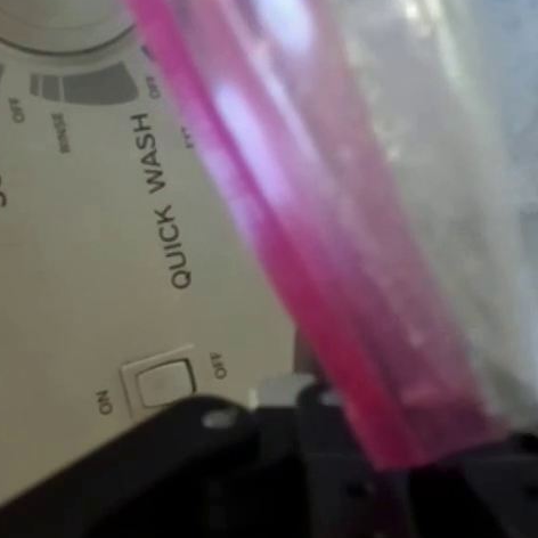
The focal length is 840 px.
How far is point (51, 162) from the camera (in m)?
0.211
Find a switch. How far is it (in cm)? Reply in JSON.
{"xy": [165, 381], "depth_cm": 21.9}
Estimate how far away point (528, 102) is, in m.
0.216
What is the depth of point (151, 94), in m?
0.222
